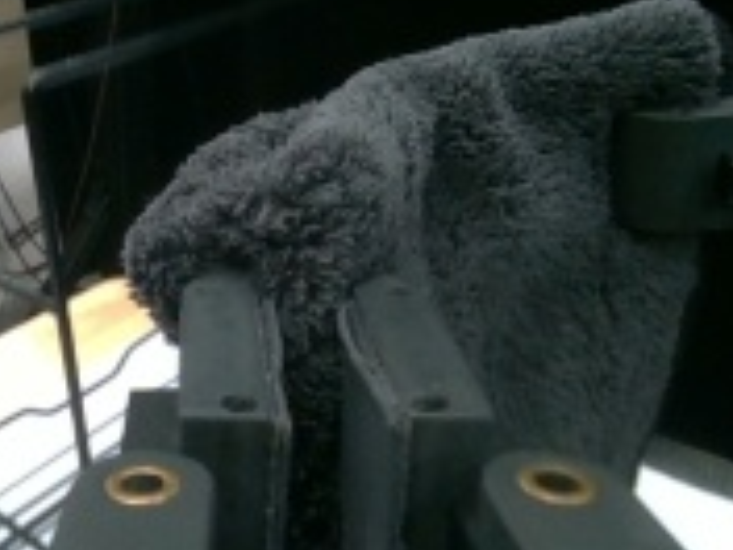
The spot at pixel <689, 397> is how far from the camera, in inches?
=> I'd estimate 53.5 in.
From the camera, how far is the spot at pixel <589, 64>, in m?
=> Somewhere near 0.176 m.
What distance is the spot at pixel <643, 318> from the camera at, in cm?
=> Close to 19.1 cm.
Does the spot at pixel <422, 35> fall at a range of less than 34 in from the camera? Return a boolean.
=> False
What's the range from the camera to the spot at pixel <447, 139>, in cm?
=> Approximately 15.4 cm.
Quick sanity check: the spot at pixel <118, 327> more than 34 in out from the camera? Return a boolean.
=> False
